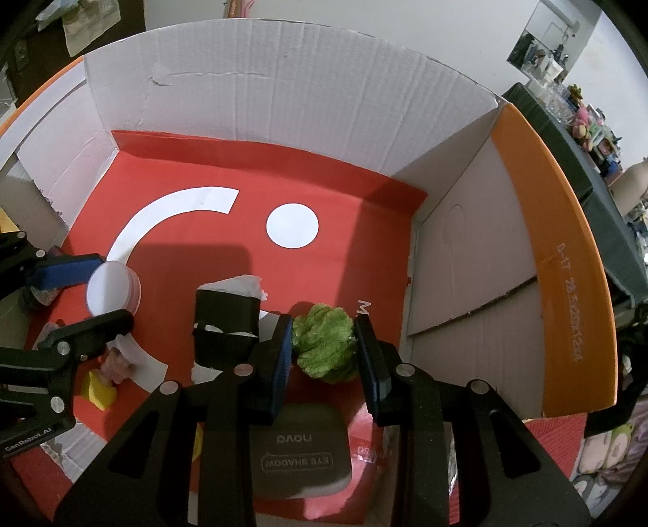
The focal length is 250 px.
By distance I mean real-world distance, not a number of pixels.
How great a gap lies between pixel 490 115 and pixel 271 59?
113mm

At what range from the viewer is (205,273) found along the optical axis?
5.16 inches

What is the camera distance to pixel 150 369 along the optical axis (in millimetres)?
101

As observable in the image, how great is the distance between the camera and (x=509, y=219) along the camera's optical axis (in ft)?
0.252

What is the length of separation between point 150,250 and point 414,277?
16.6 cm

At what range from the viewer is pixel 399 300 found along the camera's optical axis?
0.462 ft

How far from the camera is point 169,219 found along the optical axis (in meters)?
0.140

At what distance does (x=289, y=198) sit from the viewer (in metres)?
0.158

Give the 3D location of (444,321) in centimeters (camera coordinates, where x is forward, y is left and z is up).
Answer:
(10.6, -5.8, -3.0)

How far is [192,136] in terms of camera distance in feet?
0.463

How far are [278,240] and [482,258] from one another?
0.362ft

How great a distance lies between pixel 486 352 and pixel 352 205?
0.391ft

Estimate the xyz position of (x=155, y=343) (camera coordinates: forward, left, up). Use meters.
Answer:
(0.108, 0.091, -0.046)

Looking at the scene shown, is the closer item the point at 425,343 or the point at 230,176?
the point at 425,343

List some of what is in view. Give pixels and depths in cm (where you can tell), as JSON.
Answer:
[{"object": "grey eye-shadow case", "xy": [302, 450], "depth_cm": 8.0}, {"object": "black band", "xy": [227, 320]}]

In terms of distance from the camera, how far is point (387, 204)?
0.161 m

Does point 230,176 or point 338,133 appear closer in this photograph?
point 338,133

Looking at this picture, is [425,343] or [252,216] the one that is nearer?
[425,343]
